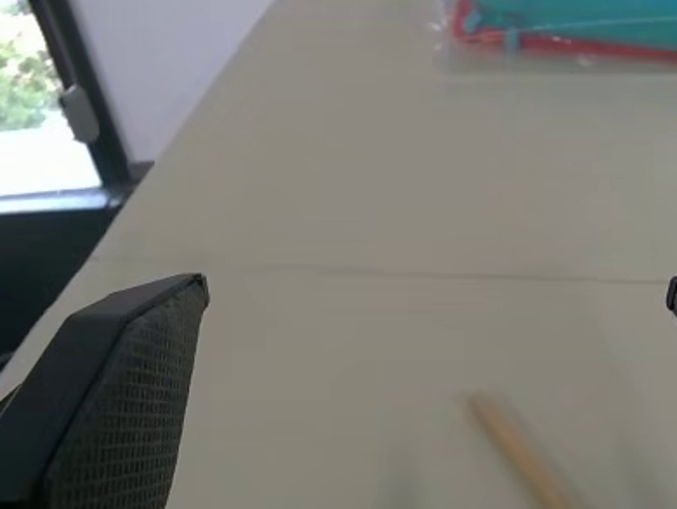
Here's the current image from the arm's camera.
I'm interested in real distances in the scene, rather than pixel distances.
[request] Please give distance of the spot at pixel [143, 200] from the spot at pixel [96, 376].
[reply] 33.9 cm.
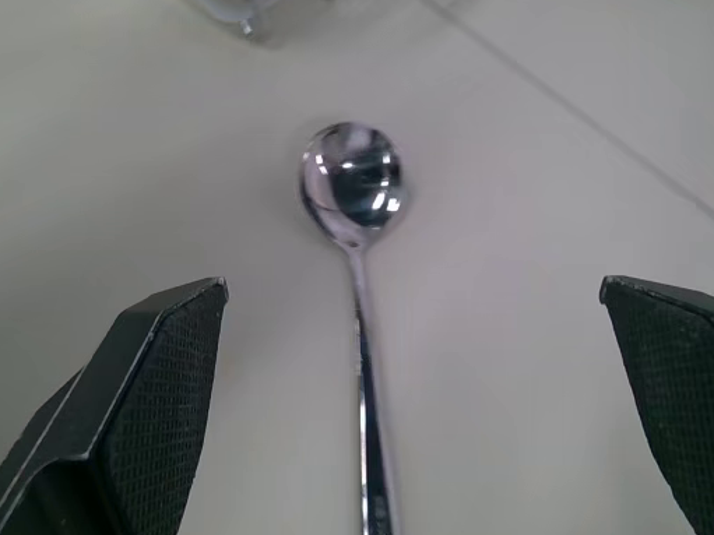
[request] Please give distance of the spot at pixel [600, 116] from the spot at pixel [394, 185].
[reply] 14.2 cm.
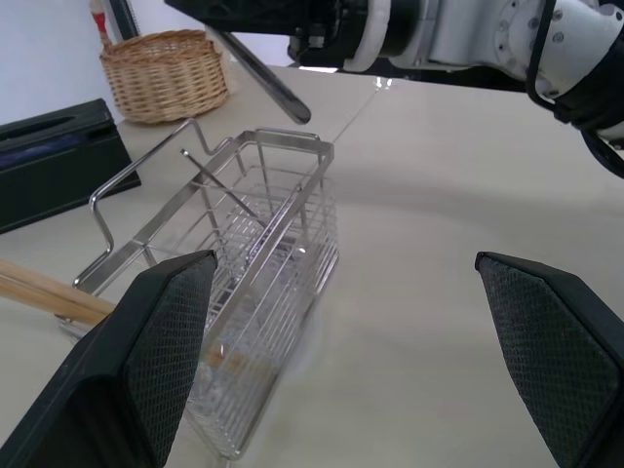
[request] Please give distance of the spot at pixel [40, 129] from the spot at pixel [516, 296].
[reply] 60.5 cm.
